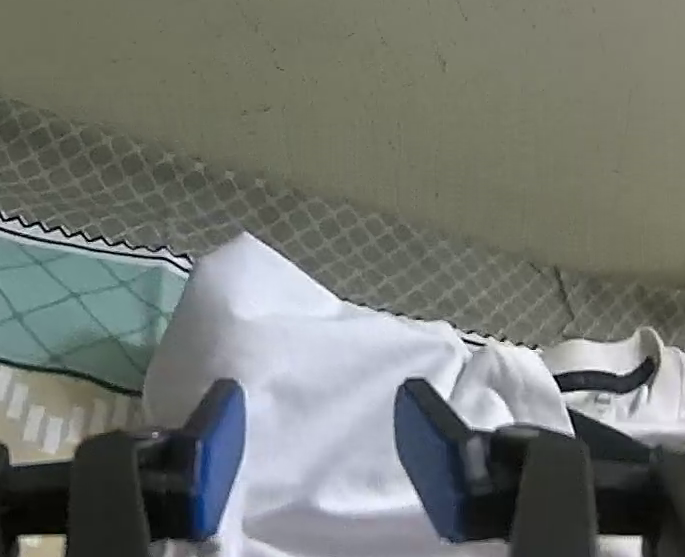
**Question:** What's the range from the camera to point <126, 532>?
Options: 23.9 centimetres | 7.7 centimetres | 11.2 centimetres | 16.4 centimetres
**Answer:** 7.7 centimetres

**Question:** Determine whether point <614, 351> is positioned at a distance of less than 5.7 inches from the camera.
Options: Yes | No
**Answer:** No

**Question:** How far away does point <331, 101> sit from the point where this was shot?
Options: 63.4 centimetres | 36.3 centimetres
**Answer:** 36.3 centimetres

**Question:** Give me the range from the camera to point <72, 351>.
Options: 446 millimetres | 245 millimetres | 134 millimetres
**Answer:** 245 millimetres

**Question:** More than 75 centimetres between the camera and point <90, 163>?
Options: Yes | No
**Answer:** No

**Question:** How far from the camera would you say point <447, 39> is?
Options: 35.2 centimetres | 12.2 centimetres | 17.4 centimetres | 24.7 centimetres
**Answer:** 35.2 centimetres

